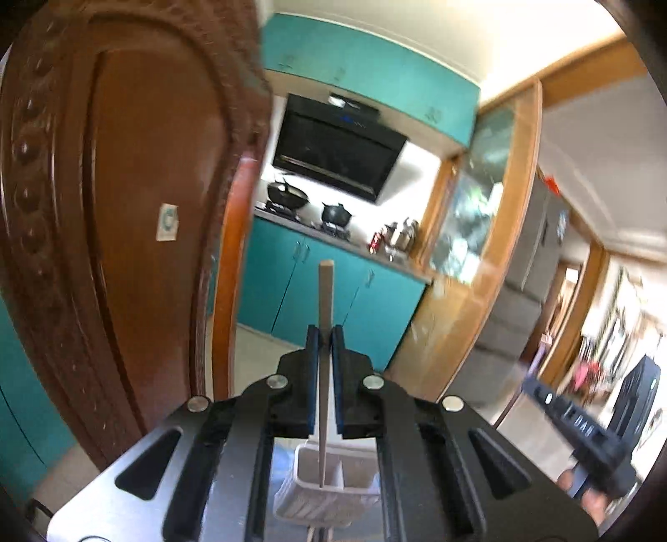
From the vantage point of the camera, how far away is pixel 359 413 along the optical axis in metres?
0.070

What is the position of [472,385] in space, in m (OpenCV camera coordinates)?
(1.146, 0.892, 1.561)

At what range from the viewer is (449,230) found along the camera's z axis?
1.607 m

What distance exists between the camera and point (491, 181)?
1206mm

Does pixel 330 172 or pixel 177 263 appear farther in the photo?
pixel 330 172

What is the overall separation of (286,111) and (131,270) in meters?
1.850

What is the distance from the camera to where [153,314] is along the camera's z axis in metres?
0.140

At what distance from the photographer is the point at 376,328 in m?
1.653

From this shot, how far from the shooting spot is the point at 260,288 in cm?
160.8

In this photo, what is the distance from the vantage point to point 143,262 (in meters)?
0.122

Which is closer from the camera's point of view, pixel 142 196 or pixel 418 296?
pixel 142 196

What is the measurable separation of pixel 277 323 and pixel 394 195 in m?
1.373

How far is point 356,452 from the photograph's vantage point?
0.305 metres

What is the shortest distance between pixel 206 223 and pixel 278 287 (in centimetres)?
142.6

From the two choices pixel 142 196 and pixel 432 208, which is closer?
pixel 142 196

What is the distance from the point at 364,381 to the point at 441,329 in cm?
139.1

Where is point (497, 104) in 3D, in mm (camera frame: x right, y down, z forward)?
(1220, -1141, 1186)
